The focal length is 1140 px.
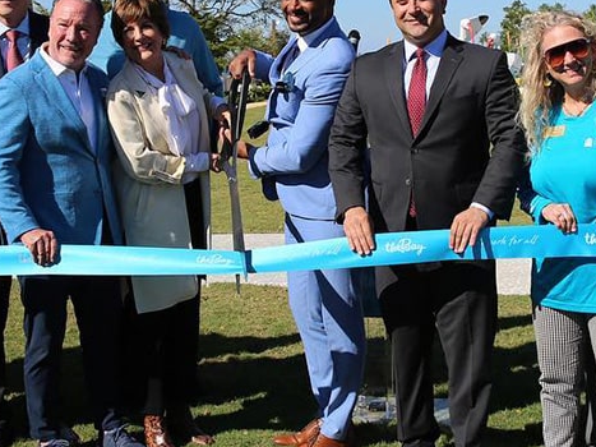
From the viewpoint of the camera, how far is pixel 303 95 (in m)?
5.21

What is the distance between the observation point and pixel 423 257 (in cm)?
450

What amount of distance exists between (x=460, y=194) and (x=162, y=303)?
1.55m

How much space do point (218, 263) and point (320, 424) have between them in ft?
3.74

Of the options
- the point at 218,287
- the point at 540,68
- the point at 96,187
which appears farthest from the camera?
the point at 218,287

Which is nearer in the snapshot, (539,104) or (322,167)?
(539,104)

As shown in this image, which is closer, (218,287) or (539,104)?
(539,104)

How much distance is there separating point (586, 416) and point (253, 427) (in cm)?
176

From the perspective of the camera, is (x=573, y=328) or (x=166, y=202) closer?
(x=573, y=328)

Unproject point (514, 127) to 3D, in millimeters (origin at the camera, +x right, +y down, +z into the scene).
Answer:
(865, -384, 4483)

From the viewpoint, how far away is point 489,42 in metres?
5.86

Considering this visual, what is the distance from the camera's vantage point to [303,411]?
6.22 metres

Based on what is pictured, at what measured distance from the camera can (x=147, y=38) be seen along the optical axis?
16.8 feet

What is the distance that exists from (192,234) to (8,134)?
3.84ft

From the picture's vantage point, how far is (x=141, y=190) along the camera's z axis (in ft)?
17.1

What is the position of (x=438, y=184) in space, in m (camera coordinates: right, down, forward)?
(0.57, -0.16, 4.61)

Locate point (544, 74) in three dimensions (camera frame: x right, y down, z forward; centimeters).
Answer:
(95, -57, 433)

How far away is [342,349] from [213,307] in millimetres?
3918

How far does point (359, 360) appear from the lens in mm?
5420

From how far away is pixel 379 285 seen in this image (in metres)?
4.84

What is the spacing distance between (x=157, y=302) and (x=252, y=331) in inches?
118

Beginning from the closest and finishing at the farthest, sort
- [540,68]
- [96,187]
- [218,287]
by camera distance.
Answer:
[540,68], [96,187], [218,287]

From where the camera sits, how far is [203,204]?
18.7ft
